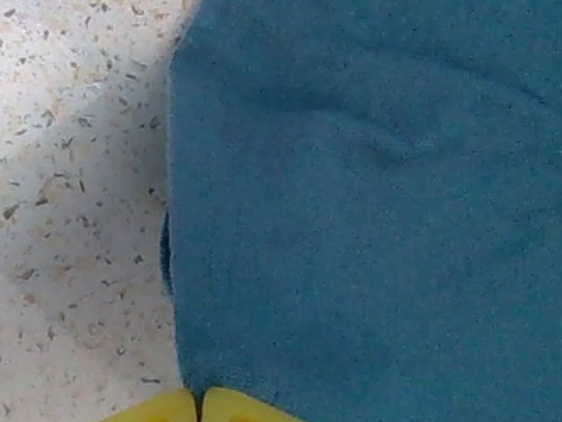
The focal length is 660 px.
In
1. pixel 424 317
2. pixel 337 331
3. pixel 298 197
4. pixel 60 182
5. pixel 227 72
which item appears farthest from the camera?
pixel 424 317

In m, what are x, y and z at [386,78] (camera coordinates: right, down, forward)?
(0.037, -0.047, 0.239)

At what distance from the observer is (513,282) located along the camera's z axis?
0.30 m

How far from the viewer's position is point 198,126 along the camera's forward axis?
19.5cm

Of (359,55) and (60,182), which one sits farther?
(359,55)

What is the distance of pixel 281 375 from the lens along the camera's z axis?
23.0 centimetres

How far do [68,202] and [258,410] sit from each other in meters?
0.11

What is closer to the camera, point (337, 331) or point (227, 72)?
point (227, 72)

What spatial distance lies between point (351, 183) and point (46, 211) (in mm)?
109

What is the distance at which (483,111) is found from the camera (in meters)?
0.27

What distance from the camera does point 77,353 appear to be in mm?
180

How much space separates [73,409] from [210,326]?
0.05m

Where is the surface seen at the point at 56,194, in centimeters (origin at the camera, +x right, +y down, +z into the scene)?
(-6.1, -0.5, 17.2)

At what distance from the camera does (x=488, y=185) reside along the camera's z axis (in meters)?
0.28

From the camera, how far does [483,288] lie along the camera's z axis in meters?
0.29

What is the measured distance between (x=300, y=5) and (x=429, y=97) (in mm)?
64

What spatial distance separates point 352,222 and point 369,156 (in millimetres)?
24

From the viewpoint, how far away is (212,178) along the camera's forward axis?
0.661 ft

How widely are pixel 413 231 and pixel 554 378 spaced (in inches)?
4.80

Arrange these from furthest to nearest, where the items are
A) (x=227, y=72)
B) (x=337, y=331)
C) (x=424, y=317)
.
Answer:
(x=424, y=317), (x=337, y=331), (x=227, y=72)

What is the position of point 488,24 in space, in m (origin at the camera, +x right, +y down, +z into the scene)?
(0.079, -0.072, 0.264)

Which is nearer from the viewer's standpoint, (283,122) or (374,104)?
(283,122)

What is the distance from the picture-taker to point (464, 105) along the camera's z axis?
0.26 m
